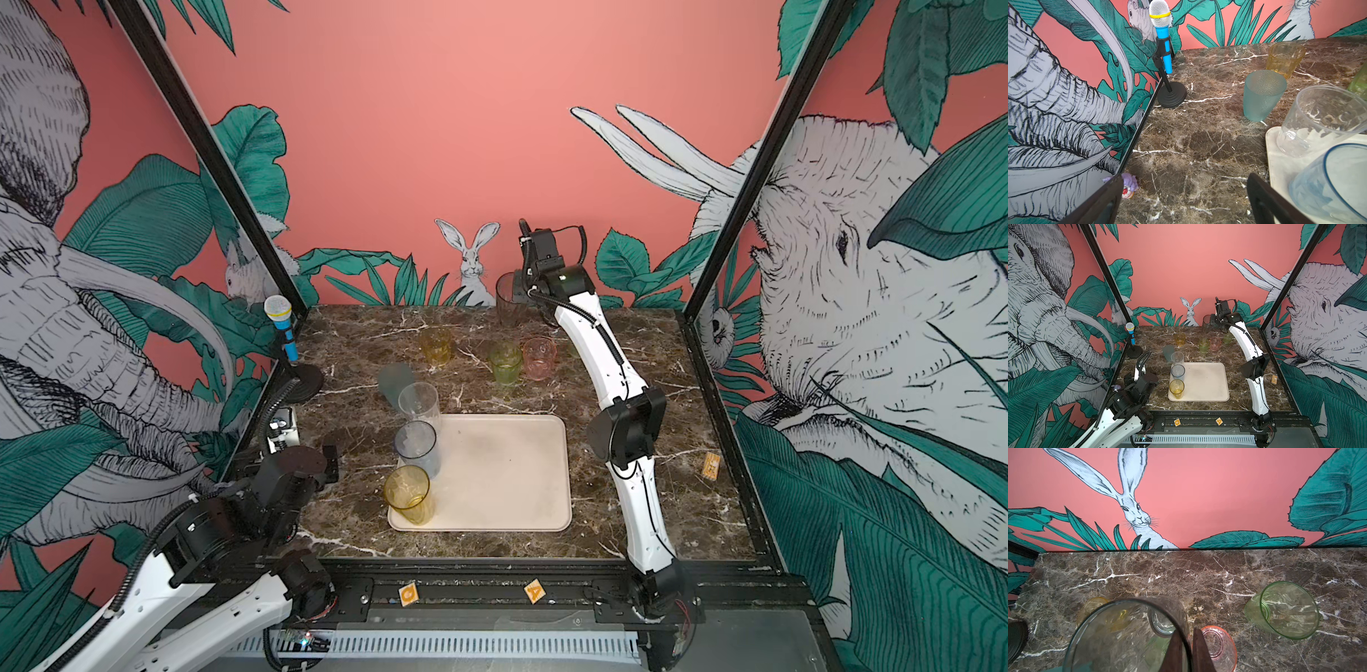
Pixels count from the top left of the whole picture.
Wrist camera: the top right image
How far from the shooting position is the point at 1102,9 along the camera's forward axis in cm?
33.3

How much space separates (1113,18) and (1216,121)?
0.41 metres

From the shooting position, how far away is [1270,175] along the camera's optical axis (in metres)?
0.27

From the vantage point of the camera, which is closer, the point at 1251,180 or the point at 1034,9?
the point at 1251,180

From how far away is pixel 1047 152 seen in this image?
24.6cm

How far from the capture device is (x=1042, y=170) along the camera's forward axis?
24.1 centimetres

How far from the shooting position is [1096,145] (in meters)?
0.34

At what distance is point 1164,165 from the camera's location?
0.34 m

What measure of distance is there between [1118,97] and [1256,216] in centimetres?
41.3

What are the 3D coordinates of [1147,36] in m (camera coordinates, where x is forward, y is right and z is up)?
(0.515, -0.149, 0.275)

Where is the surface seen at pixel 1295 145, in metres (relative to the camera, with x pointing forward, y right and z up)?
(0.239, 0.213, -0.065)

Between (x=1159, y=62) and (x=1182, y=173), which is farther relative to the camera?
(x=1159, y=62)

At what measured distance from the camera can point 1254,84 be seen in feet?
0.92

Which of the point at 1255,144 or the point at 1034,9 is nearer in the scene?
the point at 1034,9

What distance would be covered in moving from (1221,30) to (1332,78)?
40.5 centimetres

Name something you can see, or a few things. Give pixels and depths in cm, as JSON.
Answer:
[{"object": "small purple toy", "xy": [1128, 184], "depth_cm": 29.3}]

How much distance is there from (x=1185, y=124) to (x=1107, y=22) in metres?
0.35

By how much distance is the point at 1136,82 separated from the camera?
470mm
